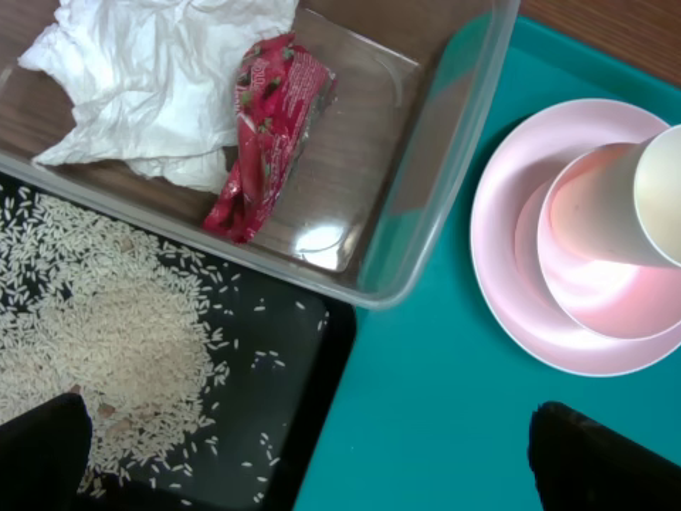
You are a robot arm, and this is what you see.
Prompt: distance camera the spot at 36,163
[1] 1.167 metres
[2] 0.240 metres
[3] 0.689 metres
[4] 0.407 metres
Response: [2] 0.240 metres

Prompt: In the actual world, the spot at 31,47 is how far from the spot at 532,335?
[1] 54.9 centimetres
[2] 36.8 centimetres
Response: [2] 36.8 centimetres

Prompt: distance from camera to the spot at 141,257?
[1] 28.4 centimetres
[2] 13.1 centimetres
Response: [1] 28.4 centimetres

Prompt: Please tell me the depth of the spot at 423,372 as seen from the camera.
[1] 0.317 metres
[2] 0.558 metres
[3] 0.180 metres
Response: [1] 0.317 metres

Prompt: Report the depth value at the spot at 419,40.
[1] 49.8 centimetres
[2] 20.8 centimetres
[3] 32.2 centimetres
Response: [3] 32.2 centimetres

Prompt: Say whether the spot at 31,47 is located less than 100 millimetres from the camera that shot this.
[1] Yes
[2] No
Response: [2] No

